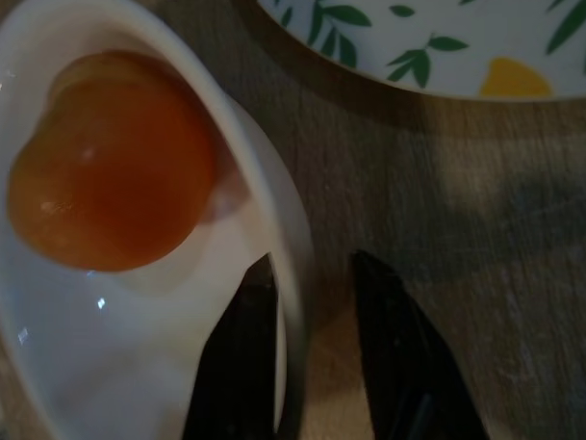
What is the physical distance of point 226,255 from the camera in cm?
13.3

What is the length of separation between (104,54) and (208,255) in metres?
0.071

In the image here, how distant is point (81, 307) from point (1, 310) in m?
0.031

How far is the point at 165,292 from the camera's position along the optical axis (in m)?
0.152

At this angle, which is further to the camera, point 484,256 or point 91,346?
point 91,346

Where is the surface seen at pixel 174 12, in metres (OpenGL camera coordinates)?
(-0.043, 0.076, -0.138)

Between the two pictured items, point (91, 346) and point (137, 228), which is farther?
point (91, 346)

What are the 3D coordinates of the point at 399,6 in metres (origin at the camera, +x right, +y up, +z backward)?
(0.026, 0.051, -0.091)

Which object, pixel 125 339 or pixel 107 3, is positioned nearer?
pixel 107 3

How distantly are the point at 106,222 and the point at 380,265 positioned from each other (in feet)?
0.231

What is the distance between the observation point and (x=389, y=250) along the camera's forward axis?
0.110 meters

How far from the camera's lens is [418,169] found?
0.334ft

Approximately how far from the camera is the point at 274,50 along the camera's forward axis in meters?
0.117

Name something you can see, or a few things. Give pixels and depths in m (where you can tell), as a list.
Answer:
- white bowl (296, 247)
- orange (114, 161): 0.094 m

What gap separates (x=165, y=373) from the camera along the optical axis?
0.500ft

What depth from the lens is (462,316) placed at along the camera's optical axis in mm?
102

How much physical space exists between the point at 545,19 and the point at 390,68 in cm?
3.1

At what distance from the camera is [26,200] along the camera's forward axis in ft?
0.312
